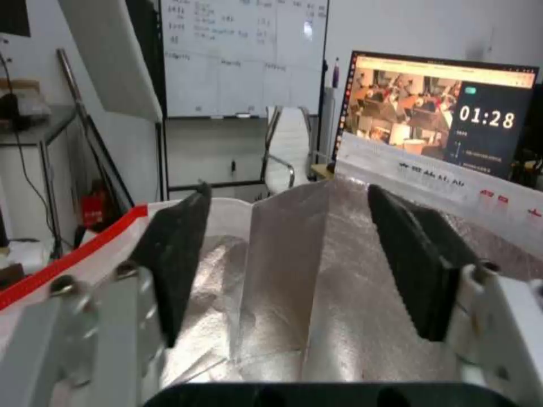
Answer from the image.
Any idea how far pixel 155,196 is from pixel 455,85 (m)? 2.546 meters.
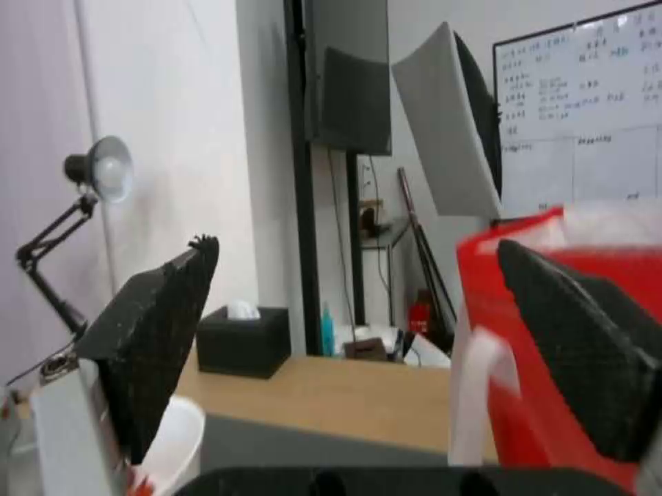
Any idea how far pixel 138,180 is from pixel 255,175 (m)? 0.387 meters.
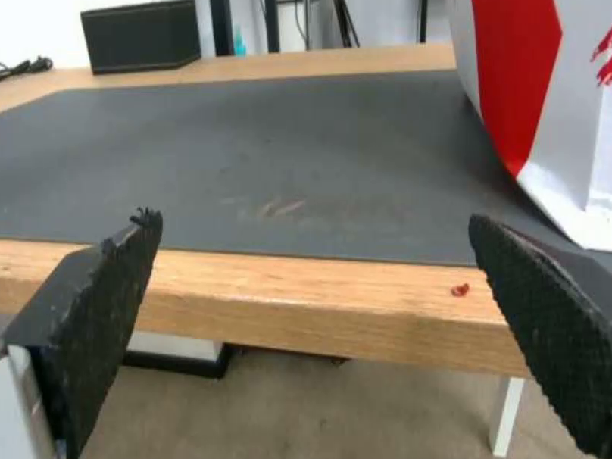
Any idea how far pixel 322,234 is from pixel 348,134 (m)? 0.149 meters.
